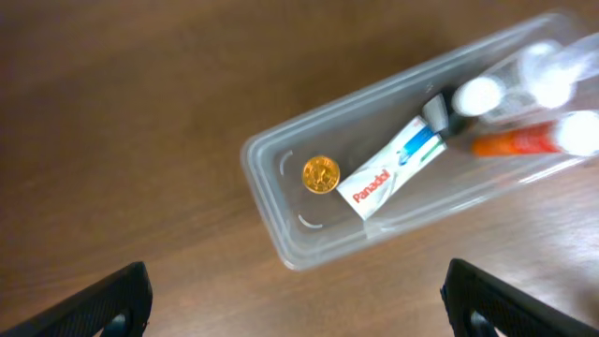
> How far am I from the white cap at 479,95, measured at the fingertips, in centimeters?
23.8 cm.
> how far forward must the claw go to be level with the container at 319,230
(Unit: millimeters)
234 mm.
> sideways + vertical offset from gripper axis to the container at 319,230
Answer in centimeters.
2.4 cm right; 16.1 cm down.
